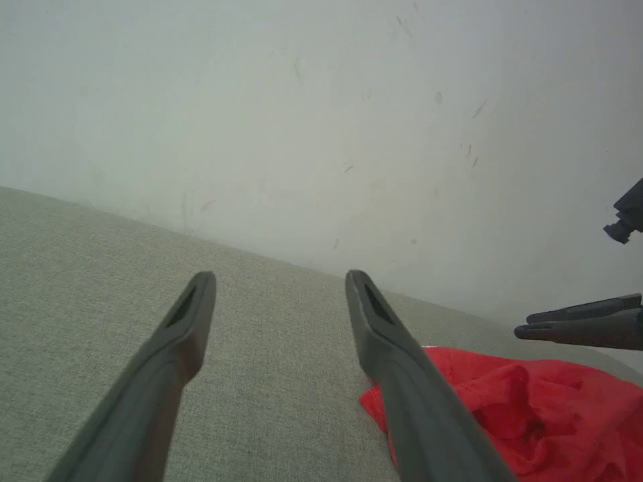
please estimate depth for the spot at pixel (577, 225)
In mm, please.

590 mm.

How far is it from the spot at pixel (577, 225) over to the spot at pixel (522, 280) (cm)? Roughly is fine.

13 cm.

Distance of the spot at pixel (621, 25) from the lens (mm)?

453 mm.

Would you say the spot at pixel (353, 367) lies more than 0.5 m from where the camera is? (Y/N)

N.

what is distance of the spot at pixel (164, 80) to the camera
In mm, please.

445 mm.

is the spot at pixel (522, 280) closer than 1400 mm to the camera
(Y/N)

Y.

